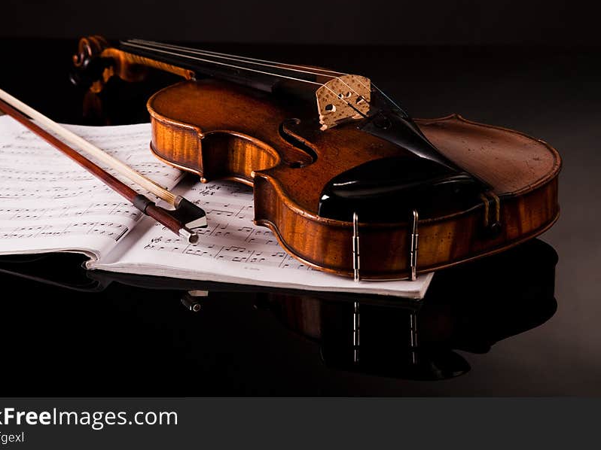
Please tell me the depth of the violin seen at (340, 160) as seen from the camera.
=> 947mm
